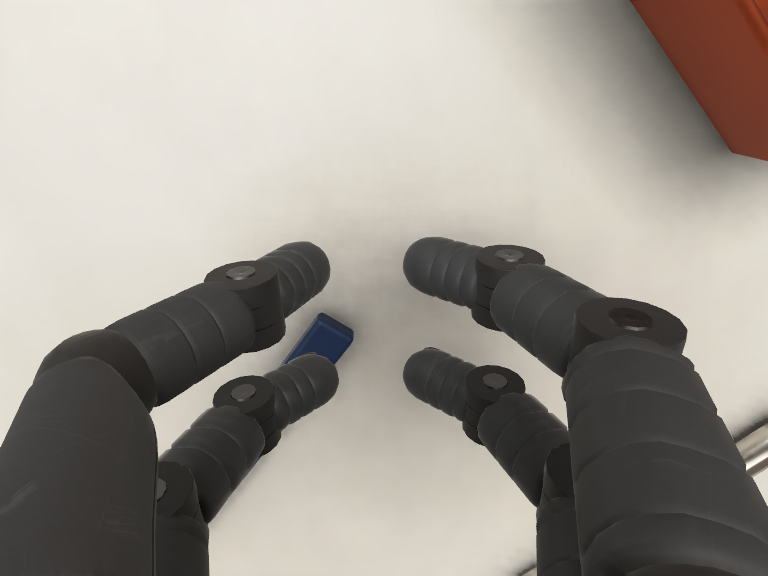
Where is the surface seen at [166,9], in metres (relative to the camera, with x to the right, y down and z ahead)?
(-0.061, -0.078, 0.129)

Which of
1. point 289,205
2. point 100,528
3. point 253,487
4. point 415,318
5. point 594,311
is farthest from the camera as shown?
point 253,487

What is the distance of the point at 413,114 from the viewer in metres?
0.143

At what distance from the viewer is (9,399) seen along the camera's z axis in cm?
18.6

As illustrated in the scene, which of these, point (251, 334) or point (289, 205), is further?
point (289, 205)

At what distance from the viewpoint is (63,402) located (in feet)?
0.204

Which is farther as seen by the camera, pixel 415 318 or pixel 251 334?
pixel 415 318

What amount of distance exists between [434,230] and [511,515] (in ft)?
0.501

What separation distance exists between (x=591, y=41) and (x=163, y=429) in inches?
8.34

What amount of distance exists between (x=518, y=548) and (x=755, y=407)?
0.128 m

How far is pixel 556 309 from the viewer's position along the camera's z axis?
0.088m

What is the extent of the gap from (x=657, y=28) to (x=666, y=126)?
0.100ft

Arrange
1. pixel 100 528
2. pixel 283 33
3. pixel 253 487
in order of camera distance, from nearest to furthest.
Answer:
pixel 100 528 → pixel 283 33 → pixel 253 487

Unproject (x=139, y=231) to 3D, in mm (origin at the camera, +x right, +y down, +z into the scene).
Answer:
(-83, -19, 157)

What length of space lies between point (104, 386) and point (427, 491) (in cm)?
18.0

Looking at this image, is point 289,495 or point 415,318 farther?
point 289,495

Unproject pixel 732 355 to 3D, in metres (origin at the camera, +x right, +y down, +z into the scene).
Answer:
(0.141, 0.027, 0.186)

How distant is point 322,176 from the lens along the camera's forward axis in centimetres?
15.0

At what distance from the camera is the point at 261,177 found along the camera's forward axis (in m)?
0.150

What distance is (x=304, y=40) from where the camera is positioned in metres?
0.133

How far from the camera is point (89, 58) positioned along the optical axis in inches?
5.27

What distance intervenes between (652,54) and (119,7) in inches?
6.08

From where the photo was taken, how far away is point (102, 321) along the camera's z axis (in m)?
0.171
